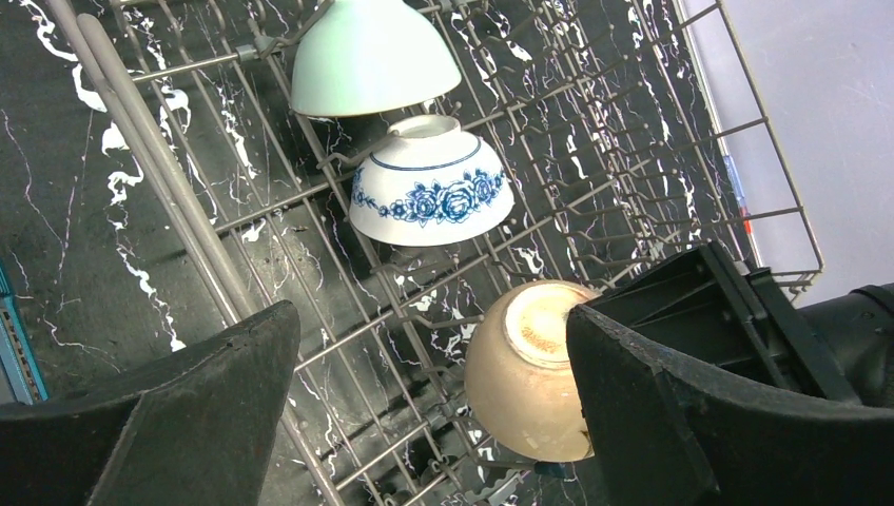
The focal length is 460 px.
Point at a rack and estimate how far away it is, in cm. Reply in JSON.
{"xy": [603, 142], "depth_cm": 53.9}
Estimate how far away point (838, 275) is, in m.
0.64
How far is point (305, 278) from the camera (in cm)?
35.7
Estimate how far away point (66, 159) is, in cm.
29.4
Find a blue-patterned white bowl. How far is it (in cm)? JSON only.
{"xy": [432, 197], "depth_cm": 27.5}
